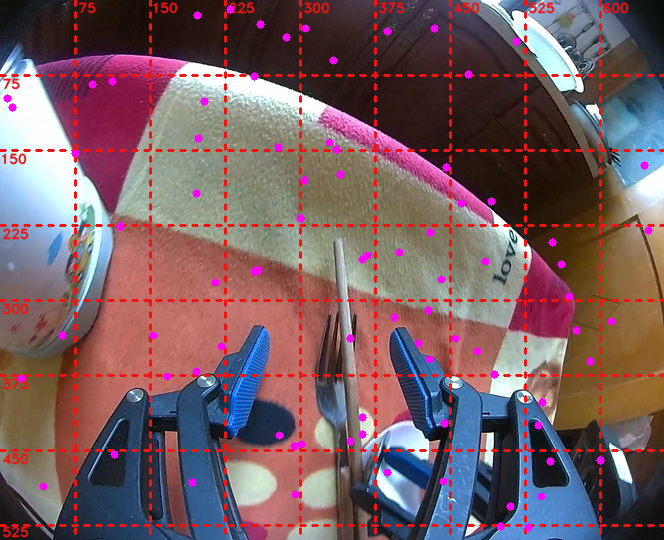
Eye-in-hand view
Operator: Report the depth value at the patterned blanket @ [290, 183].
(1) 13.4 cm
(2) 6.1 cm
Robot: 1
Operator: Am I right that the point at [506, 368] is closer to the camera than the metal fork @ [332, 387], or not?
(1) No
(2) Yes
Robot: 1
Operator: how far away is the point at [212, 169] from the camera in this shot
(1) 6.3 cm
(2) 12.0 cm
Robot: 2
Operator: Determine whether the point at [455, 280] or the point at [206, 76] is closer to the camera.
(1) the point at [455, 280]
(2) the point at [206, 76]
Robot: 2
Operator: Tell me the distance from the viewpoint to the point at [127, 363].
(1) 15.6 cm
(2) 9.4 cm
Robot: 2
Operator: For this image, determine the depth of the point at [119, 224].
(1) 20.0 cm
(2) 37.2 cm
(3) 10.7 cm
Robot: 3
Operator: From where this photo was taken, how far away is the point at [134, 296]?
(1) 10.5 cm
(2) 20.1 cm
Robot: 1
